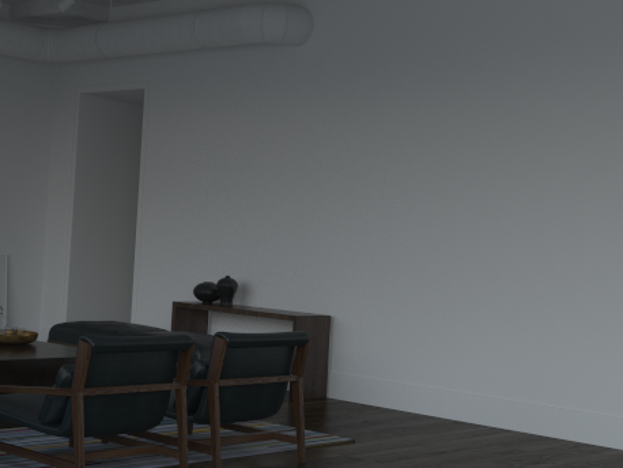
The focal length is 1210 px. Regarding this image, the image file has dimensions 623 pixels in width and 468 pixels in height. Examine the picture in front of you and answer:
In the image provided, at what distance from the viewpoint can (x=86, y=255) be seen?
37.7 ft

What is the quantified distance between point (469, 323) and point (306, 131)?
82.2 inches

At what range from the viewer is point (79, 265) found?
11.4 m

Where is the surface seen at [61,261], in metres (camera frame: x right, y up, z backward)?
(-2.38, -0.27, -11.41)

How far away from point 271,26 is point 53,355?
3346 millimetres

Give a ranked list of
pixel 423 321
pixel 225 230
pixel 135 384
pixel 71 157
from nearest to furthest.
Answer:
pixel 135 384, pixel 423 321, pixel 225 230, pixel 71 157

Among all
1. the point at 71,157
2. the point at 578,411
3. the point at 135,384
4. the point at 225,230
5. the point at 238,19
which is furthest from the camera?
the point at 71,157

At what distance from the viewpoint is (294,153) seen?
9462 millimetres

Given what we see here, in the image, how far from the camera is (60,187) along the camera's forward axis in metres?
11.5

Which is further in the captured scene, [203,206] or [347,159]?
[203,206]

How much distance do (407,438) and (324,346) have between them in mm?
1722

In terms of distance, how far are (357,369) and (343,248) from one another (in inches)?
35.6

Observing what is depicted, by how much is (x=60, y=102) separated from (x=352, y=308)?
13.6 ft

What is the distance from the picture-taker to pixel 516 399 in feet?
26.4

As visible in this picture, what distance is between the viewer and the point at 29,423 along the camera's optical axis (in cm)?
565

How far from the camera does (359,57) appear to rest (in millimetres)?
9052

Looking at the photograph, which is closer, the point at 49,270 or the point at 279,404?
the point at 279,404

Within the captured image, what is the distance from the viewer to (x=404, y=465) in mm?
6537

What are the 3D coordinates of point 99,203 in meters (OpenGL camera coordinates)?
(-2.04, 0.30, -11.58)

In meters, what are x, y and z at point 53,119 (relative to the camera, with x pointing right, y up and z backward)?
(-2.51, 1.12, -11.59)

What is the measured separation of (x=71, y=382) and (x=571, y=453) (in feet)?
10.6

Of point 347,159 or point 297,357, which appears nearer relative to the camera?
point 297,357

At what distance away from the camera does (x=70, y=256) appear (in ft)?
37.2
